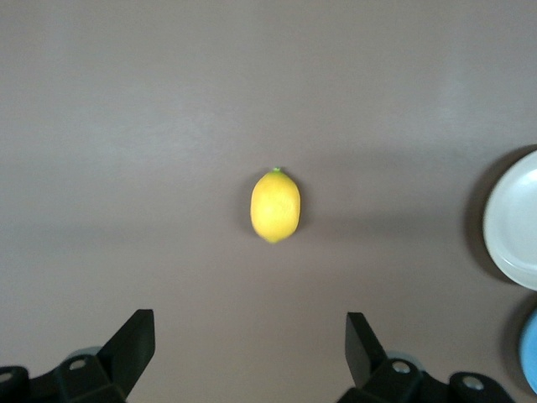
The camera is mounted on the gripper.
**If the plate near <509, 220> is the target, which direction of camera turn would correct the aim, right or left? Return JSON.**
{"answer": "right"}

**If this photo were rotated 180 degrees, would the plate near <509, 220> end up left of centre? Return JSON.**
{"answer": "yes"}

